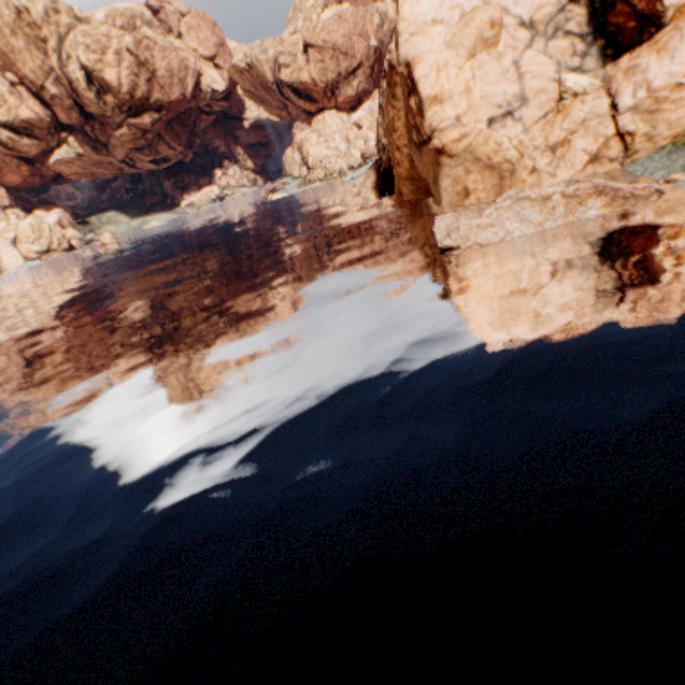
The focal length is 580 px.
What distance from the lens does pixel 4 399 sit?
32.8m

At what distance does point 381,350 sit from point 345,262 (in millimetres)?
17990

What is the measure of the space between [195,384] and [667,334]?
18.7 meters

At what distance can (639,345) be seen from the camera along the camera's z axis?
1732 cm

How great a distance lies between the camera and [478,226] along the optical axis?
110ft

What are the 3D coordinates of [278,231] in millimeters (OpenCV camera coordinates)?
(-6756, -11761, 63830)

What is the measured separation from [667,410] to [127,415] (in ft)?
67.1

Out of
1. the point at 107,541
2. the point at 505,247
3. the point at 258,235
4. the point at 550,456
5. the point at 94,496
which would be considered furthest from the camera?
the point at 258,235

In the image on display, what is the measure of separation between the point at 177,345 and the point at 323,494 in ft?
66.1

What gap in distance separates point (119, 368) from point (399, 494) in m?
22.4

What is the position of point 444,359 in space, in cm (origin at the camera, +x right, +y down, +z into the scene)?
(370, 67, 2056)

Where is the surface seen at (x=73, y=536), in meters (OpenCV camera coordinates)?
(-7.80, 5.69, 16.87)

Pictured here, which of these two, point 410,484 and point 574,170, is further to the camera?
point 574,170

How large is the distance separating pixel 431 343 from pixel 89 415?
15.6 m

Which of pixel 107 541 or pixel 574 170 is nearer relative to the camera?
pixel 107 541

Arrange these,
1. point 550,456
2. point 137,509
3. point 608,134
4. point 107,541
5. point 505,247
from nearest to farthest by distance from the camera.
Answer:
point 550,456 → point 107,541 → point 137,509 → point 505,247 → point 608,134

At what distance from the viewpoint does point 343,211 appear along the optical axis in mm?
63558

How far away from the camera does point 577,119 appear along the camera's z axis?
45558 mm

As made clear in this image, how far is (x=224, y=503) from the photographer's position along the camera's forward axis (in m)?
16.0

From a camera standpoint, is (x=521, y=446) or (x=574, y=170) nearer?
(x=521, y=446)

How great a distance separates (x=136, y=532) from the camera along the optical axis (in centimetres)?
1598

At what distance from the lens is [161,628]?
12136 mm

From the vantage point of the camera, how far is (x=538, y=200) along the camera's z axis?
109 ft
